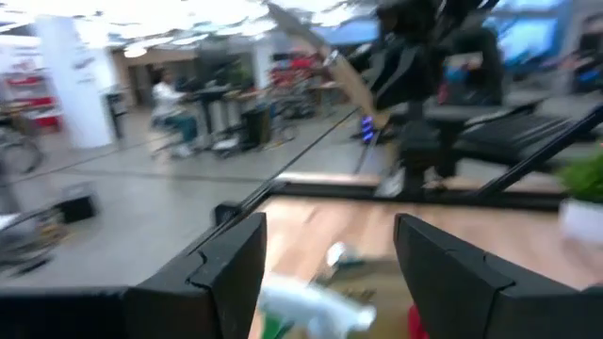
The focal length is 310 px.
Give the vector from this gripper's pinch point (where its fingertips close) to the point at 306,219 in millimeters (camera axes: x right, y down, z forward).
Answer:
(-5, 85, 557)

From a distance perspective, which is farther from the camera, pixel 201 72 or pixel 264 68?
pixel 264 68

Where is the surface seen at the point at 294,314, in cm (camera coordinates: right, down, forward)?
(-0.7, 9.7, 20.8)

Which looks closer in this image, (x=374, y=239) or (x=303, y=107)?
(x=374, y=239)

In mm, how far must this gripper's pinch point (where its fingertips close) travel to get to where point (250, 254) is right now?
36

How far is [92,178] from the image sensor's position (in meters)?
3.928

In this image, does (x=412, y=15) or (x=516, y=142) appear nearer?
(x=412, y=15)

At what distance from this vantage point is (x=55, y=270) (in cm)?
207.0

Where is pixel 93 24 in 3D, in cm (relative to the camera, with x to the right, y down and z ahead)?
(-327.2, -229.2, 469.2)

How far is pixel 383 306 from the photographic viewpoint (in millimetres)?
264

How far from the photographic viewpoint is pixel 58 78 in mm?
4568

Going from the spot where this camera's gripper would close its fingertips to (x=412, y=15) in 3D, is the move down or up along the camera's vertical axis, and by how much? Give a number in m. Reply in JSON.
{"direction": "up", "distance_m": 0.186}

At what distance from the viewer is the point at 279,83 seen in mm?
5408

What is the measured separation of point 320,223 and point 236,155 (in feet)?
13.124

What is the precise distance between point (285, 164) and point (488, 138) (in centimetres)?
313.9

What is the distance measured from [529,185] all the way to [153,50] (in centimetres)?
570.2

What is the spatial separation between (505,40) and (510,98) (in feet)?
0.668

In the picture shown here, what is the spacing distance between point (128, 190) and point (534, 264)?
3789mm

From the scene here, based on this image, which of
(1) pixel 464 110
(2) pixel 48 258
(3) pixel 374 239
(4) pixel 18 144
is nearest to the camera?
(3) pixel 374 239

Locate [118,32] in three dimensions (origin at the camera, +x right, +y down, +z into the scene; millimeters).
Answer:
(-2990, -2249, 4856)

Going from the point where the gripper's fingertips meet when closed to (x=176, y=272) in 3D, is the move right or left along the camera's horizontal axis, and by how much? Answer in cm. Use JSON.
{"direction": "left", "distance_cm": 3.7}

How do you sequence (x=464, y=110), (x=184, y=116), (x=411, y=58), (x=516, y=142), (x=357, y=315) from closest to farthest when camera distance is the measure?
1. (x=357, y=315)
2. (x=411, y=58)
3. (x=516, y=142)
4. (x=464, y=110)
5. (x=184, y=116)

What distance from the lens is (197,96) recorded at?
13.234 feet

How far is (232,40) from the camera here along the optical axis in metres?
5.087

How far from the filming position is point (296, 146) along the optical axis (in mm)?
4678

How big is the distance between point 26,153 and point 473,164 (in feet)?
11.504

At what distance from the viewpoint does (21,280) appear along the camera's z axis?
2002 mm
